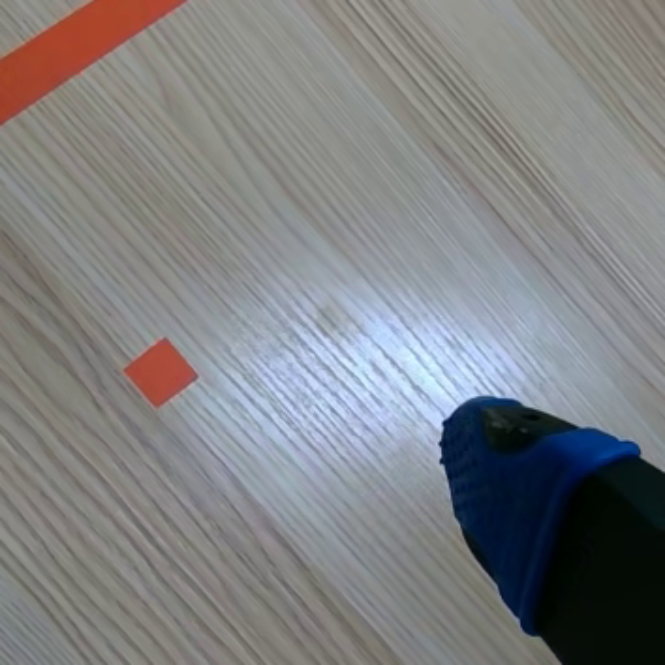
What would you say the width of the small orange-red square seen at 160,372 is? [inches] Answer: The breadth of the small orange-red square seen at 160,372 is about 0.8 inches.
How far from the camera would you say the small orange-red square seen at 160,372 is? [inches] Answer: The small orange-red square seen at 160,372 appears at a camera distance of 10.6 inches.
